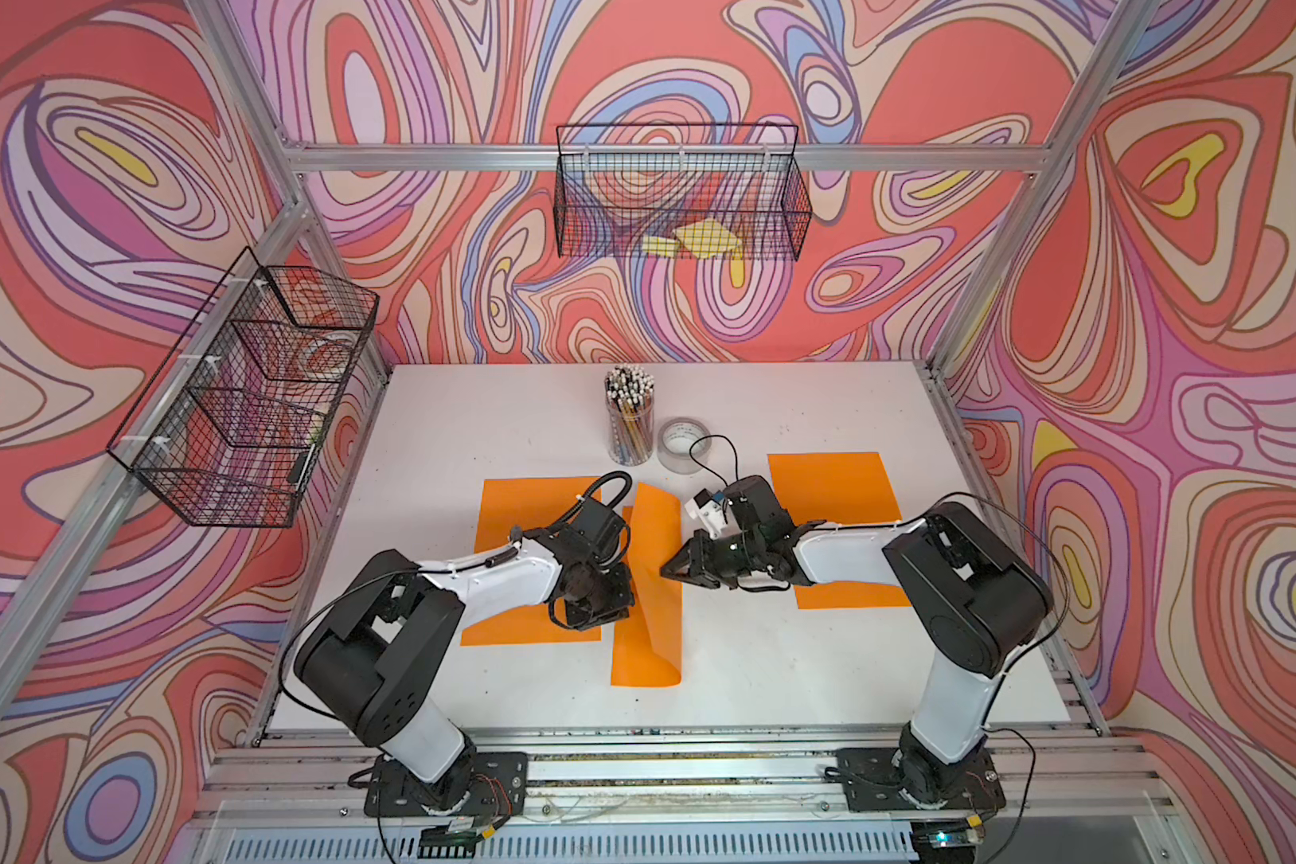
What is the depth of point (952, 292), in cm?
114.8
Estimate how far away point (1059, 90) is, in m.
0.853
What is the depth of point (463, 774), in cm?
66.0
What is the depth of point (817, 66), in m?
0.847
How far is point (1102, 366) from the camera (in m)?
0.832
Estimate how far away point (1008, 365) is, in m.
1.048
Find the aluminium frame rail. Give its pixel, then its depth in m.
(371, 803), 0.732 m
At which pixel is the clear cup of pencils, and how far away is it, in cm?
(629, 389), 94.7 cm
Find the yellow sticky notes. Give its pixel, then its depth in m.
(706, 236), 0.931 m
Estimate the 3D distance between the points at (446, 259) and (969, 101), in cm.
89.0
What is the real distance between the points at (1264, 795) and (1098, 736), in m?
0.202
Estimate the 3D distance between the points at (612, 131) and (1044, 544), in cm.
96.8
